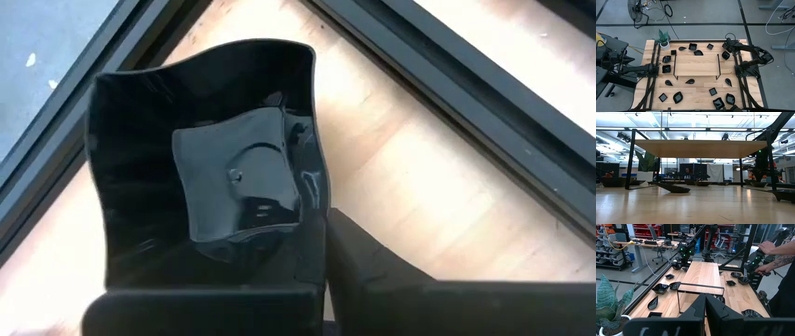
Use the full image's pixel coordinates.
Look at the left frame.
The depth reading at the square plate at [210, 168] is 143 mm.
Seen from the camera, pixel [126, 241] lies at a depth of 125 mm.
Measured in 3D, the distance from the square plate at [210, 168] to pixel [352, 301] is 96 mm.
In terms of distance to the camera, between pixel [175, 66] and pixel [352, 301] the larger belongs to pixel [175, 66].
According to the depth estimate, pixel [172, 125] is 140 mm from the camera.
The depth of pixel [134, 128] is 130 mm.
